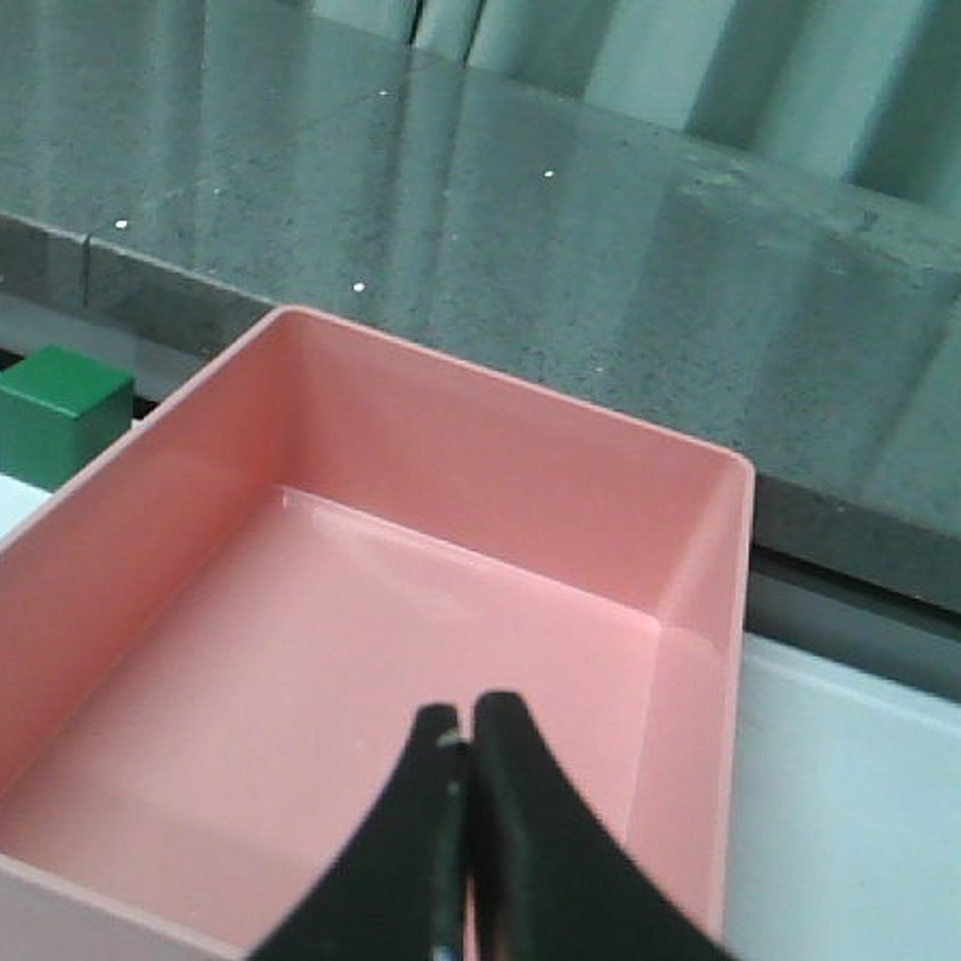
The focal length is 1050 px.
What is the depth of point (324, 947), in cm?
7.0
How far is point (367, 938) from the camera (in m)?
0.071
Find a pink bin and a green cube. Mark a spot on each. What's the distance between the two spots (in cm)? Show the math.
Pink bin: pixel (95, 766), depth: about 38.0 cm
Green cube: pixel (56, 406), depth: about 48.3 cm
Offset in the image plane: about 14.9 cm
Depth offset = 48.3 - 38.0 = 10.3 cm
Distance = sqrt(offset in the image plane^2 + depth offset^2) = sqrt(14.9^2 + 10.3^2) = 18.1 cm
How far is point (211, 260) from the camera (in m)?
0.539
